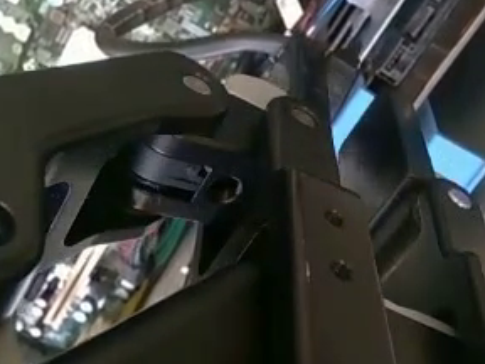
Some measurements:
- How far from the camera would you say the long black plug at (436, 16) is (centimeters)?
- 19.4 cm.
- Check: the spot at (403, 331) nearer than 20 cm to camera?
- Yes.
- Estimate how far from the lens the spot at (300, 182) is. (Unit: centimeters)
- 10.0 cm.
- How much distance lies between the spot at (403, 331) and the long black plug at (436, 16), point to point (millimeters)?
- 129 mm.
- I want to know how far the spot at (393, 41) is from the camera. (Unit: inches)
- 7.9 in.
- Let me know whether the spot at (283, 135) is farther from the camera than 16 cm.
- No.
